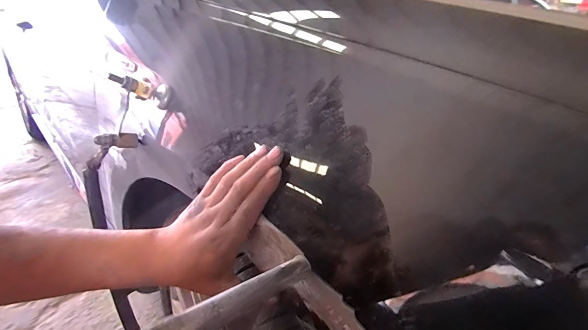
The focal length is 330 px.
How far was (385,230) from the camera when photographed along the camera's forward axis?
0.826ft

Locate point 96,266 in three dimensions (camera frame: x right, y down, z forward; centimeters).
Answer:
(-19.2, 9.8, 32.0)

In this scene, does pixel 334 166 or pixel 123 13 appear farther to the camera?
pixel 123 13

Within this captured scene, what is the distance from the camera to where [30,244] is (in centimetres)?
32.1

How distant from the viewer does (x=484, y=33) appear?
28.3cm

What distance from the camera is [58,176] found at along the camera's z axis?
1961 millimetres

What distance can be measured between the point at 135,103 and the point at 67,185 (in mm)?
1383

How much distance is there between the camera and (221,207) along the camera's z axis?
1.029 feet

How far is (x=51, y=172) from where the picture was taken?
200.4cm

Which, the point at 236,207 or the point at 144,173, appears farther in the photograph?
the point at 144,173

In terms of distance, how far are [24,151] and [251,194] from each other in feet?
8.610

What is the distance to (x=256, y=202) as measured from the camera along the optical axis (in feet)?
0.984

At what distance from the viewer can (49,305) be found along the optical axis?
1080mm

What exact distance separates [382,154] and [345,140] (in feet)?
0.120

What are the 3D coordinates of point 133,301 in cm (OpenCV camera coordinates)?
(-52.2, 44.3, 106.8)

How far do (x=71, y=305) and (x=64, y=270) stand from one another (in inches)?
39.41

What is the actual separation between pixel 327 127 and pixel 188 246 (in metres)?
0.175

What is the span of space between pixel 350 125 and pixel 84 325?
1156 mm

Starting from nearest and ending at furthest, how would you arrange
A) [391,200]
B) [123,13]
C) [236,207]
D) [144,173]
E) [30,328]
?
[391,200]
[236,207]
[144,173]
[123,13]
[30,328]

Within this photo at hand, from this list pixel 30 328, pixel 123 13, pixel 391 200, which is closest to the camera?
pixel 391 200

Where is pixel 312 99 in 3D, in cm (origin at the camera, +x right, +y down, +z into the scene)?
(1.7, -6.2, 31.2)

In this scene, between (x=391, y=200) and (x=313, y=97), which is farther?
(x=313, y=97)

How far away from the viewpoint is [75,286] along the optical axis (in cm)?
32.1
